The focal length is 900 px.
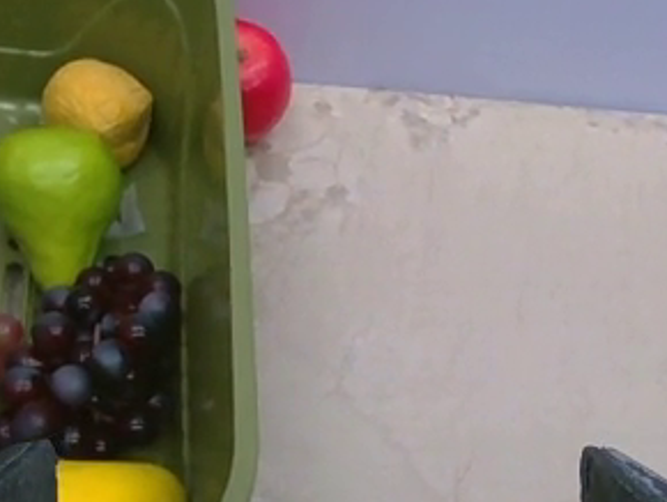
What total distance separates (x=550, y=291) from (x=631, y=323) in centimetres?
5.9

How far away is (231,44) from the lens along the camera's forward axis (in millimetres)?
422

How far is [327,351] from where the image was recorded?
533 mm

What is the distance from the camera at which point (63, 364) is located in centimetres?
41.4

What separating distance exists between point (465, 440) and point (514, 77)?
1.000ft

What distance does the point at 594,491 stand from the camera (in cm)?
13.6

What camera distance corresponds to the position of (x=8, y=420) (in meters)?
0.387

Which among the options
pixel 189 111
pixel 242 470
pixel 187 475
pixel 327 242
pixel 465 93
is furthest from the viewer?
pixel 465 93

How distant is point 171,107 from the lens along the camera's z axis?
0.512 m

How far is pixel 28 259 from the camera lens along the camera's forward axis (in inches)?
18.62

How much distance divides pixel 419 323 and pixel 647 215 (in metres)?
0.222

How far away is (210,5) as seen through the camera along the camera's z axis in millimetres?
443

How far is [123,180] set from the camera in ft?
1.600

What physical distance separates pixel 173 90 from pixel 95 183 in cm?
7.5

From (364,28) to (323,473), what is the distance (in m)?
0.316

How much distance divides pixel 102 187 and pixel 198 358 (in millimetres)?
123

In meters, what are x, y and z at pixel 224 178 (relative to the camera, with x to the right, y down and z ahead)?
(-0.045, -0.029, 0.377)

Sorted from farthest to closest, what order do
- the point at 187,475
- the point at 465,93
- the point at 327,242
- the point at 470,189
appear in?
1. the point at 465,93
2. the point at 470,189
3. the point at 327,242
4. the point at 187,475

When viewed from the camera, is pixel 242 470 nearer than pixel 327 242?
Yes

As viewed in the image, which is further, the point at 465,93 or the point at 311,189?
the point at 465,93

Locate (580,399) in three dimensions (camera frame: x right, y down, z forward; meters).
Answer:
(0.155, 0.093, 0.552)

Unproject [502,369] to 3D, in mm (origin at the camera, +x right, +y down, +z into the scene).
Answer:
(105, 74, 552)

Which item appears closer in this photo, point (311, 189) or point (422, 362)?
point (422, 362)
